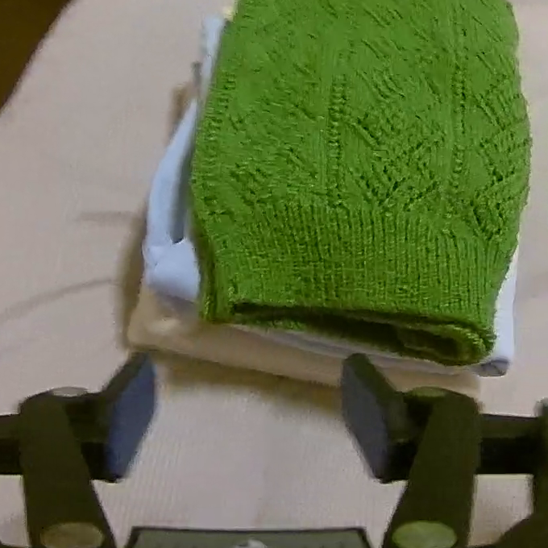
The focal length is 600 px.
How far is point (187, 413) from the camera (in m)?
0.31
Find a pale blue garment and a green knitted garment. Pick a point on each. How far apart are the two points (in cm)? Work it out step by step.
Pale blue garment: pixel (172, 276), depth ≈ 29.5 cm
Green knitted garment: pixel (361, 151), depth ≈ 30.6 cm
Difference across the image ≈ 11.5 cm
Depth difference = 30.6 - 29.5 = 1.1 cm
Straight-line distance = √(difference across the image² + depth difference²) = √(11.5² + 1.1²) = 11.6 cm
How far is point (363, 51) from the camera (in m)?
0.35
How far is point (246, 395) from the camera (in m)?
0.32
